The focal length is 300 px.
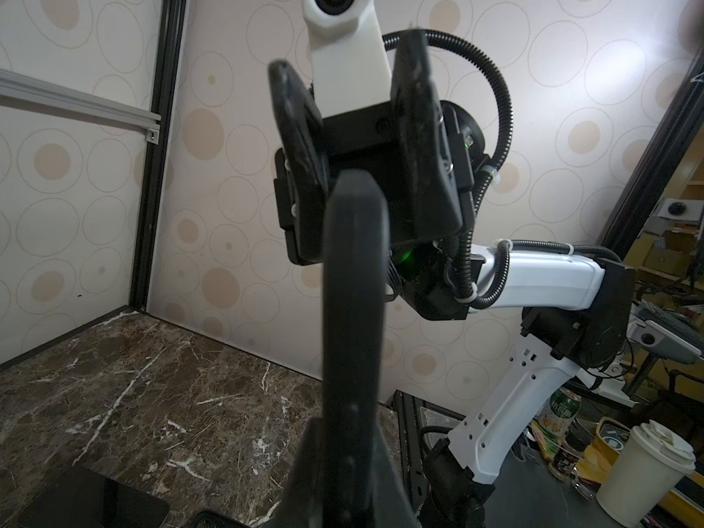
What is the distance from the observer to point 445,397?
0.778 m

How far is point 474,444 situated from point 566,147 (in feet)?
1.855

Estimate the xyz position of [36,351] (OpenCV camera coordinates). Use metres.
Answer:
(-0.584, 0.152, 0.521)

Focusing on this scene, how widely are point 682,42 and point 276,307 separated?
37.63 inches

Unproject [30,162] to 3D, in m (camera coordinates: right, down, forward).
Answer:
(-0.520, -0.154, 0.456)

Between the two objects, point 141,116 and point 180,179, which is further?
point 180,179

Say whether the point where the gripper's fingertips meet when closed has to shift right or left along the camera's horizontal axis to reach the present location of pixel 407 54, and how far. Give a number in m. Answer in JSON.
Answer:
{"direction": "right", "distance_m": 0.019}

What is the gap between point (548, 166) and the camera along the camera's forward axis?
629mm

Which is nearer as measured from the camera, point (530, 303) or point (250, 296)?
point (530, 303)

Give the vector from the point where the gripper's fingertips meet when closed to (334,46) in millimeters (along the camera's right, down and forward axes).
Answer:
(-5, -161, 65)

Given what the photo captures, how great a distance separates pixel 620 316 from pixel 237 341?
2.546ft

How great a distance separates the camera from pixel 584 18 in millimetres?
565

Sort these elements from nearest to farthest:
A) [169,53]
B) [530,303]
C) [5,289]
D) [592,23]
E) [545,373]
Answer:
[530,303], [545,373], [5,289], [592,23], [169,53]

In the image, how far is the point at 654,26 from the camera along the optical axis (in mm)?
560

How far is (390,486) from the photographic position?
6.6 centimetres

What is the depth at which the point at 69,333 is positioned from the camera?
0.586 metres

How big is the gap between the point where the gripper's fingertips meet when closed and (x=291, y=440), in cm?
52.0

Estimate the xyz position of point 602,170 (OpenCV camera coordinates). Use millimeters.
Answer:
(509, -179, 622)

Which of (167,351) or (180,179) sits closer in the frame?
(167,351)

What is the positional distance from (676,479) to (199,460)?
866 mm

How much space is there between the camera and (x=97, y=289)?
655 millimetres

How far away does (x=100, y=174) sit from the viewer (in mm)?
578

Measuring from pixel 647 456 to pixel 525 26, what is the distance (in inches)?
31.85

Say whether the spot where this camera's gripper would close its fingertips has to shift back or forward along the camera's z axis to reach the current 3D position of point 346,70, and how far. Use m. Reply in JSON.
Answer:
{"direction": "forward", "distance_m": 0.064}

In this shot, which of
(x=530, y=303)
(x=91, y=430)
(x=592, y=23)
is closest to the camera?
(x=530, y=303)

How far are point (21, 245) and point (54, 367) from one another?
0.205m

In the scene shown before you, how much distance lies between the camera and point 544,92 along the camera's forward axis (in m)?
0.598
